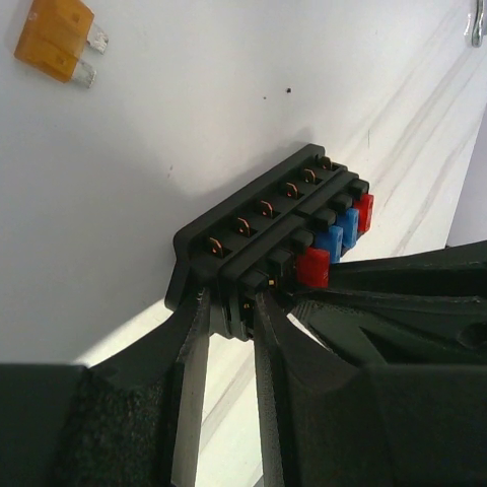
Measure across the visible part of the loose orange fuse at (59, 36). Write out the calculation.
Real size ≈ 1.9 cm
Edge pixels: (25, 24), (102, 52)
Size in the image = √((102 − 25)² + (52 − 24)²) = 82 px
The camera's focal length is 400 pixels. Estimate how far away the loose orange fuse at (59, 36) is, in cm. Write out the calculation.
Distance = focal length × real size / size in the image = 400 × 1.9 / 82 = 9.3 cm
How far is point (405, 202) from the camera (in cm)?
35.7
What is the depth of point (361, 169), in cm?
25.6
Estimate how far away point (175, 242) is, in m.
0.144
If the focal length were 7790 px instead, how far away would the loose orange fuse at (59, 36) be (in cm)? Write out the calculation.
Distance = focal length × real size / size in the image = 7790 × 1.9 / 82 = 180.5 cm
